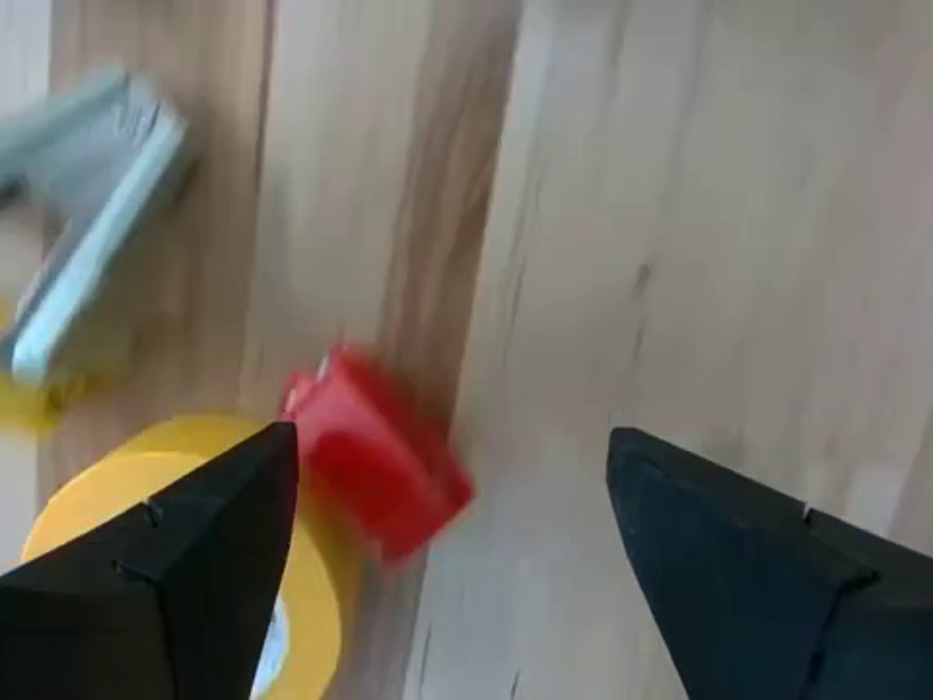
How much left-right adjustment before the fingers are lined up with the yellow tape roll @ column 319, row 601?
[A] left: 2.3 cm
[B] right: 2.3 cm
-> A
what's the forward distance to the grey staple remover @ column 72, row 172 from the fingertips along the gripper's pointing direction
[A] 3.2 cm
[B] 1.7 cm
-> B
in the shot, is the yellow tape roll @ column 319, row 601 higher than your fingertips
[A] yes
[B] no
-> B
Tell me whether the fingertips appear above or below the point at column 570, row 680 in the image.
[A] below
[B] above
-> B
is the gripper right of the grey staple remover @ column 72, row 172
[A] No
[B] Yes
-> B
